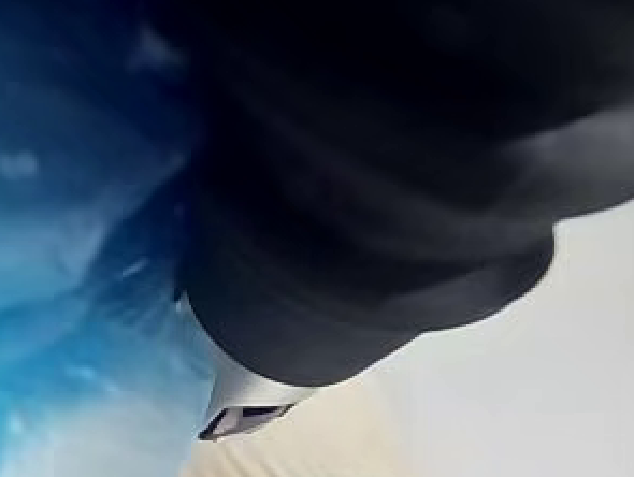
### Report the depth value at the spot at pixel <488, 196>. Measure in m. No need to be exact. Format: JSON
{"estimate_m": 0.07}

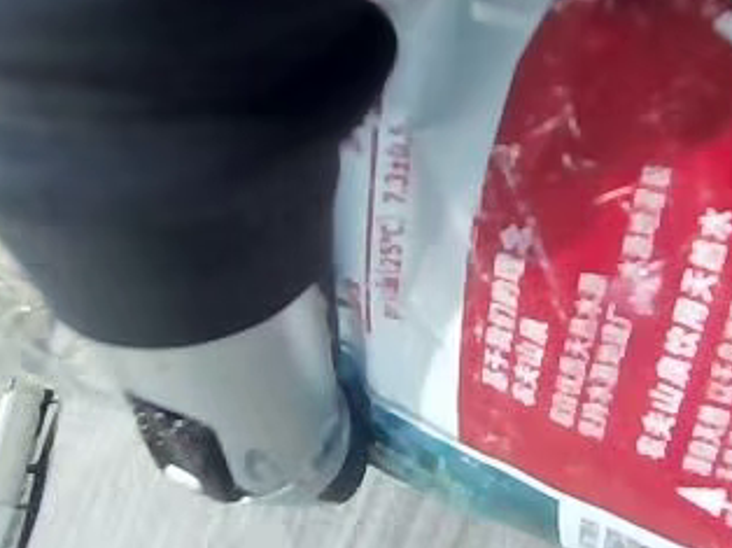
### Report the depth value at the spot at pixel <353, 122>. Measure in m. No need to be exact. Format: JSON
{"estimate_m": 0.06}

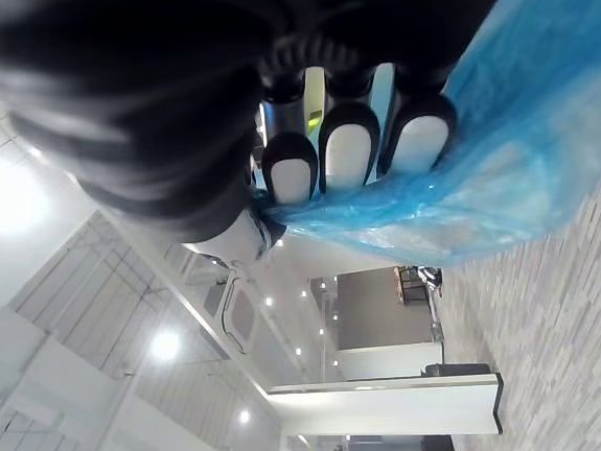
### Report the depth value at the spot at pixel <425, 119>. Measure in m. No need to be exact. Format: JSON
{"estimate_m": 0.09}

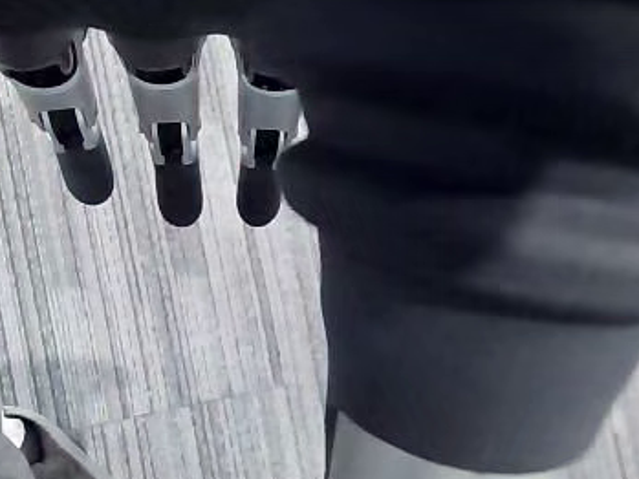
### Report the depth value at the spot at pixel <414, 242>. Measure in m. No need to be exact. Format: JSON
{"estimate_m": 0.06}

